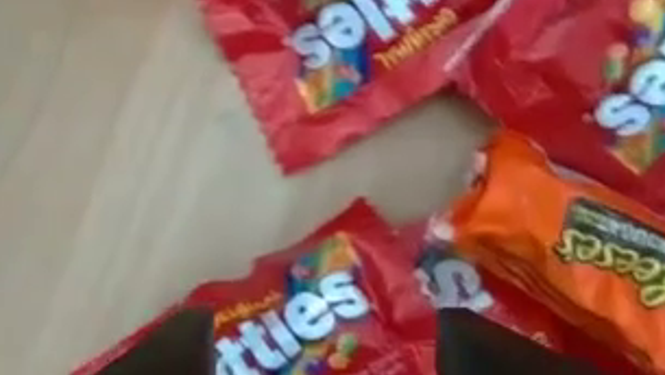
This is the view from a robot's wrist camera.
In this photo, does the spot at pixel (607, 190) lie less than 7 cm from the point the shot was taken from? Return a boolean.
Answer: False
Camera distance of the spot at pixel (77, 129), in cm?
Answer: About 16.9 cm.
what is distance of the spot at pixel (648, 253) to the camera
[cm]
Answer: About 15.0 cm.
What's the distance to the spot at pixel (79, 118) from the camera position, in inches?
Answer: It's about 6.7 in away.
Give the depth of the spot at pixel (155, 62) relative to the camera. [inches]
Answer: Roughly 6.8 in.
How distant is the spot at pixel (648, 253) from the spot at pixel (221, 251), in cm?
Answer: Just about 9.3 cm.
